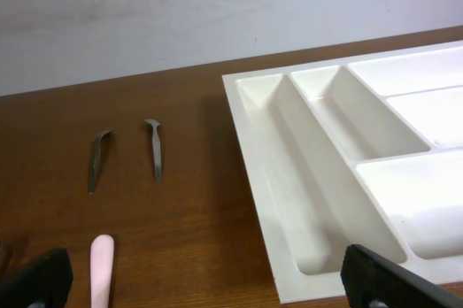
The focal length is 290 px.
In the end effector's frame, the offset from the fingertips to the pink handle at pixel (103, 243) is 101 millimetres to the left, 121 millimetres down and 141 millimetres forward.
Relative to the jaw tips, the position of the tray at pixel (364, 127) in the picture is higher.
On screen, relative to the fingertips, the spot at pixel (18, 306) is lower.
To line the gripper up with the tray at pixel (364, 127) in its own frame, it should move 193 millimetres to the right and 48 millimetres down.
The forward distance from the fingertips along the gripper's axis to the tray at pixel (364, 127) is 268 millimetres.
